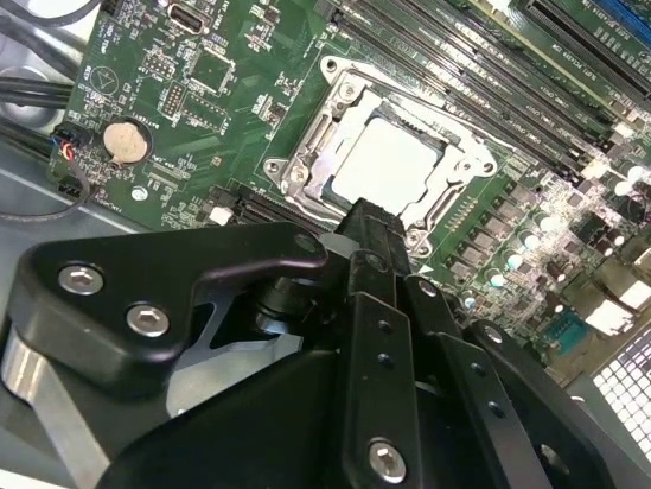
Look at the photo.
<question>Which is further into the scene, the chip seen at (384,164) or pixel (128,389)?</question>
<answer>The chip seen at (384,164) is farther.</answer>
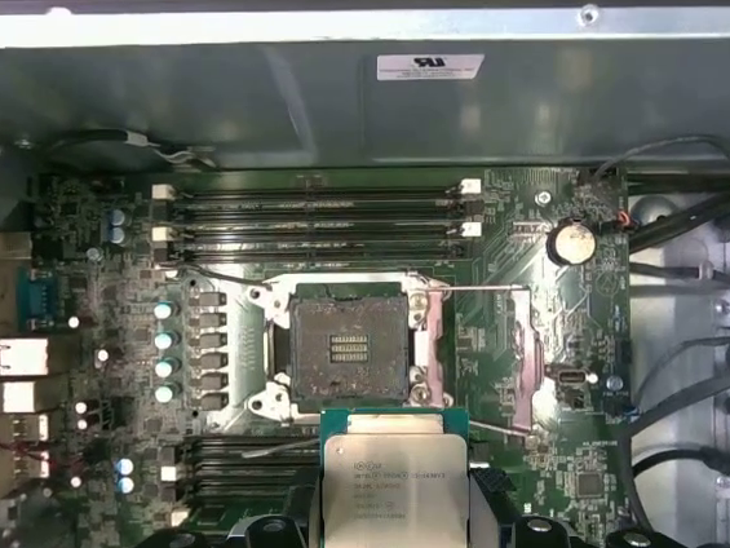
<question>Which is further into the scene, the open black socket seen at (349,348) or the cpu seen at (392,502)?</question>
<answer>The open black socket is farther.</answer>
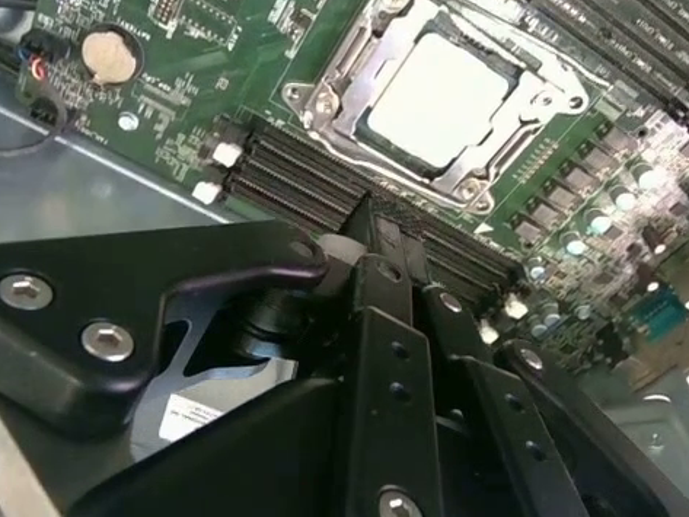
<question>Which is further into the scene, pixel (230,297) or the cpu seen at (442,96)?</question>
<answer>The cpu seen at (442,96) is farther.</answer>
